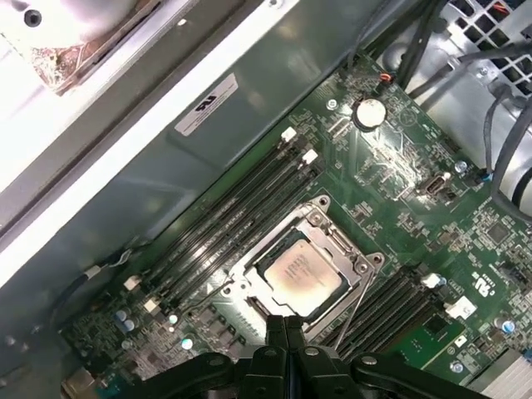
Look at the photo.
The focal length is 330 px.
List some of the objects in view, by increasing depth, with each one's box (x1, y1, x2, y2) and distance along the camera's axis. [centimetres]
1. black cable: [491, 97, 532, 224]; 18.2 cm
2. black cable: [48, 273, 89, 329]; 18.4 cm
3. black cable: [347, 0, 397, 71]; 20.3 cm
4. black cable: [409, 42, 532, 99]; 21.2 cm
5. green motherboard: [62, 57, 532, 397]; 23.1 cm
6. black cable: [483, 85, 512, 176]; 24.0 cm
7. black cable: [396, 0, 448, 89]; 24.2 cm
8. black cable: [364, 0, 429, 59]; 24.8 cm

